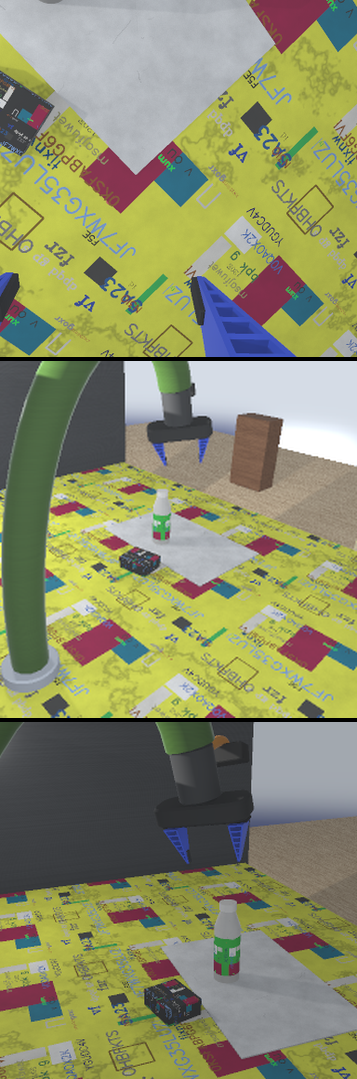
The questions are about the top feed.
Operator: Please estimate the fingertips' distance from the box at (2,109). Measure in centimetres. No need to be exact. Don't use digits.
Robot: Twenty-seven centimetres.
